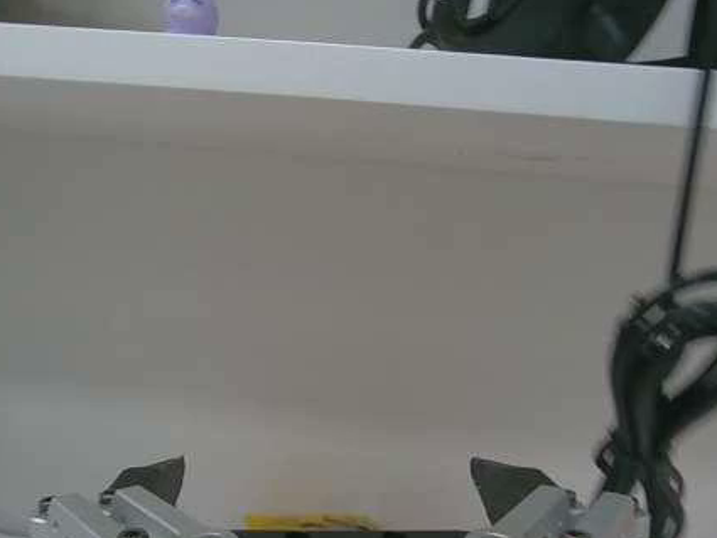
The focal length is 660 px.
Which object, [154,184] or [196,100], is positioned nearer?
[196,100]

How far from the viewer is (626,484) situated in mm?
223

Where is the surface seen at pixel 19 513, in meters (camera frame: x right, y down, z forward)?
(-0.272, 0.196, 0.495)

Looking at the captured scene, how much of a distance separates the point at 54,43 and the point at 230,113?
75 millimetres

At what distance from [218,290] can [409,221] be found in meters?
0.144

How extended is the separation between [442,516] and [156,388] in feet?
0.769

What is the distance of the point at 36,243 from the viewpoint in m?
0.473

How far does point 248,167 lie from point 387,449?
0.226 metres

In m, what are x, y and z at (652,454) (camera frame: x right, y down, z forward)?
(0.094, 0.060, 0.218)

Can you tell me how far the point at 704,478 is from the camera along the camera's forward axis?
479 millimetres

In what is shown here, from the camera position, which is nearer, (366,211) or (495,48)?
(495,48)

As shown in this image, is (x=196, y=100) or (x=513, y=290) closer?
(x=196, y=100)

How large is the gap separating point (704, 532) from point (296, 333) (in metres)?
0.327

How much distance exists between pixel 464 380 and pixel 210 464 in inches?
7.87

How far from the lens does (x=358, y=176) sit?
46.3 cm

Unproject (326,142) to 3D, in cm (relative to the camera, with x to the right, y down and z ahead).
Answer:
(-1.8, -6.8, 36.5)

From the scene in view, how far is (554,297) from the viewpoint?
47.0cm

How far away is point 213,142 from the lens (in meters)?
0.413

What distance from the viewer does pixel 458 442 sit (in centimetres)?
48.0

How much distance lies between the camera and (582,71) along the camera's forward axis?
22.5cm

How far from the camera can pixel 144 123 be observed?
1.114ft
